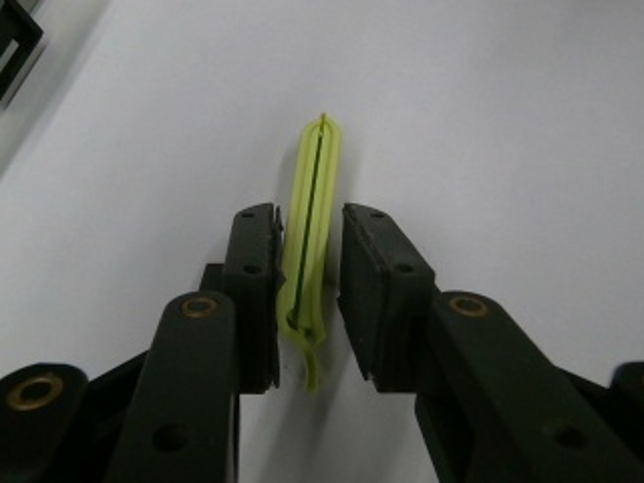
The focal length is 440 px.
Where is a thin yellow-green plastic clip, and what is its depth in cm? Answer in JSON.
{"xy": [306, 226], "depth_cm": 9.6}
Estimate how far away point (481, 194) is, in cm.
11.8
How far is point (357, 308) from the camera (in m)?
0.09
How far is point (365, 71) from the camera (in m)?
0.13
